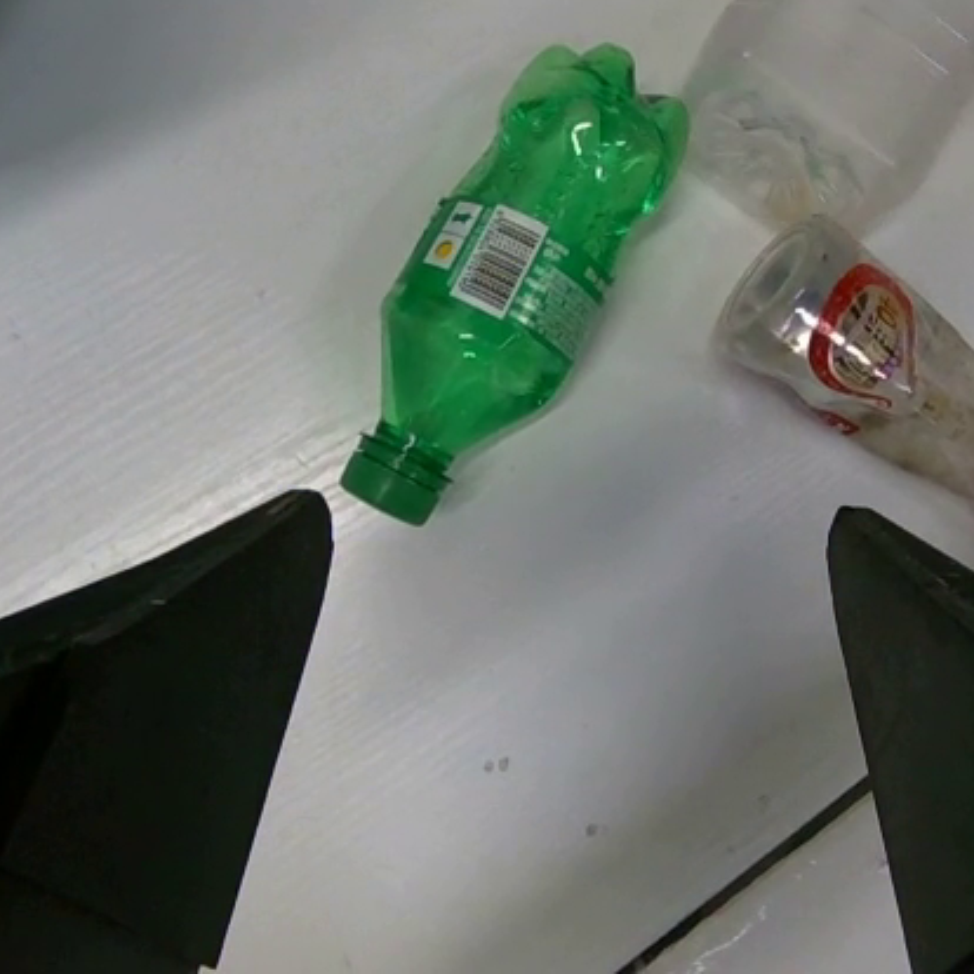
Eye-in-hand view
Is the wide labelled bottle near (817,316) to the right or left of the gripper in the image?
A: left
B: right
B
Across the image, toward the green bottle near (495,302), which way does the wide labelled bottle near (817,316) need to go? Left or right?
A: right
B: left
B
i'm wondering: would 2 inches forward take the fingertips past the wide labelled bottle near (817,316)?
A: No
B: Yes
A
